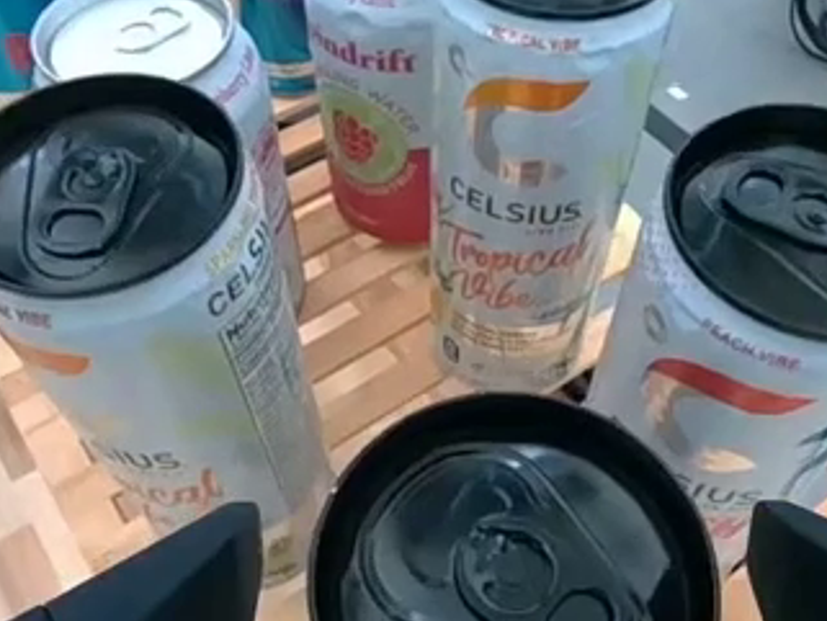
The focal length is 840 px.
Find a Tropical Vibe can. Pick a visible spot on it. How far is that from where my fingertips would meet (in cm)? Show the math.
Where the fingertips would meet: at (514, 530), depth ≈ 10.9 cm
Tropical Vibe can: at (547, 137), depth ≈ 19.8 cm
Forward = object depth − fingertip depth = 19.8 − 10.9 = 8.9 cm
Right of the fingertips ≈ 1.7 cm
Down from the fingertips ≈ -7.8 cm
Distance = √(forward² + right² + down²) = √(8.9² + 1.7² + (-7.8)²) = 12.0 cm
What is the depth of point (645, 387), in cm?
16.7
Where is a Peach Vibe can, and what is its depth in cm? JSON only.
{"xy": [792, 336], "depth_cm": 13.4}
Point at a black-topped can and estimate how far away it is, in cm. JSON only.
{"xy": [508, 575], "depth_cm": 10.6}
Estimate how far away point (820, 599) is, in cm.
9.0
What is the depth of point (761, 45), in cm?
202.9
